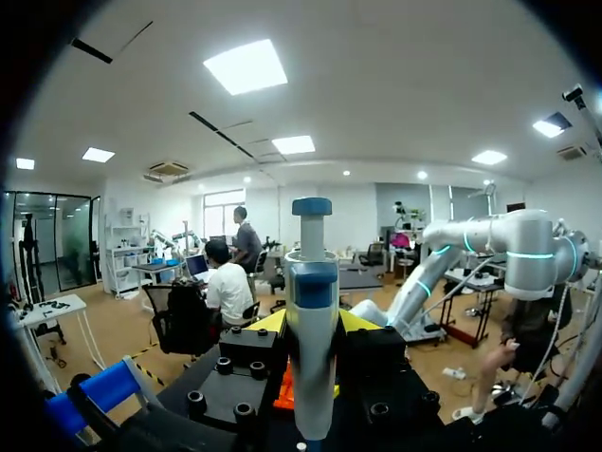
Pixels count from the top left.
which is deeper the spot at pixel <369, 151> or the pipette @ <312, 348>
The spot at pixel <369, 151>

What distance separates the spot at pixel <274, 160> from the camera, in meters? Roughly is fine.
3.81 m

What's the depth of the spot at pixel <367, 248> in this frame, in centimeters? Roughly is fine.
511 cm

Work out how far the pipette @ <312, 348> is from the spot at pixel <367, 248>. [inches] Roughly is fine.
211 in

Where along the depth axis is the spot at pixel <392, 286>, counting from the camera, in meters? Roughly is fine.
3.96 m

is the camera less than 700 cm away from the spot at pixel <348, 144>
Yes

